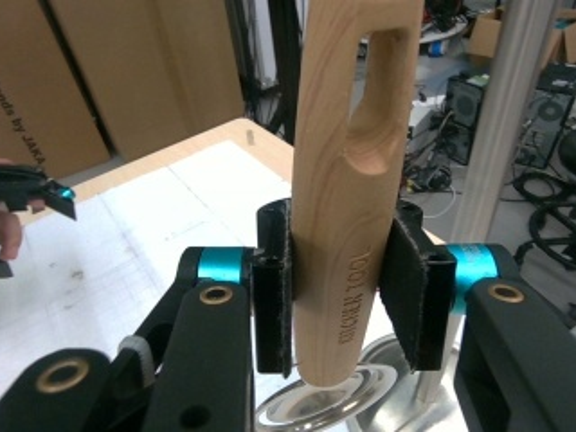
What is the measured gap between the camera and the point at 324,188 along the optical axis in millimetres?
80

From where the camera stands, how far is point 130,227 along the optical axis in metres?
0.603

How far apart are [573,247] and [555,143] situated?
0.562m

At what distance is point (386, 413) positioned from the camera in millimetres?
355

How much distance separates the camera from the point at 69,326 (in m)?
0.475

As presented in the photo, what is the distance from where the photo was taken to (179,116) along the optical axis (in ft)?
6.707

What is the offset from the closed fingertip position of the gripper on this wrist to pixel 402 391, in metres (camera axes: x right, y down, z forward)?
(0.097, 0.160, 0.255)

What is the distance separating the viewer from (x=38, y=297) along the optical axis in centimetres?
51.5

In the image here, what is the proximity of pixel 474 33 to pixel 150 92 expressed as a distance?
6.603 feet

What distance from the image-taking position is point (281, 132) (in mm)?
1764

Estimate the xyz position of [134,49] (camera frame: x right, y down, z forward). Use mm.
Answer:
(-688, -745, 1753)

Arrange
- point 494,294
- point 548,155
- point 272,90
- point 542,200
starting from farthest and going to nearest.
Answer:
point 272,90 → point 548,155 → point 542,200 → point 494,294

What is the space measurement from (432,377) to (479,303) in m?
0.289

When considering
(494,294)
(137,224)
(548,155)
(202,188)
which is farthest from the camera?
(548,155)

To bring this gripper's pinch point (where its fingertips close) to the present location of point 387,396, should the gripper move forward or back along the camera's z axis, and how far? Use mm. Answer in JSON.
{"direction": "forward", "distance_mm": 253}

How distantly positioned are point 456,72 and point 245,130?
215.7 centimetres

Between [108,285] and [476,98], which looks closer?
[108,285]

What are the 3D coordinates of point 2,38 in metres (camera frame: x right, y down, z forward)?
(-1.109, -0.690, 1.530)

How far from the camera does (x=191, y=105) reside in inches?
80.96

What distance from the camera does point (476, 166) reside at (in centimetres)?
19.2

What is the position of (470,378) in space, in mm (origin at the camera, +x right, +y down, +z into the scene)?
(35, 31, 74)

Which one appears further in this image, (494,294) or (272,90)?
(272,90)

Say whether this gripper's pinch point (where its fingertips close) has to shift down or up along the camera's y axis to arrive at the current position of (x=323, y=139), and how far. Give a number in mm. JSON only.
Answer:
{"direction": "up", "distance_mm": 21}

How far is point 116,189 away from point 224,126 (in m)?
0.281

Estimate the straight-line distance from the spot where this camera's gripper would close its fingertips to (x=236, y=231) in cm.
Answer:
46.9

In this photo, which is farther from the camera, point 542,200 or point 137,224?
point 542,200

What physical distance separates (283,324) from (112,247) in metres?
0.554
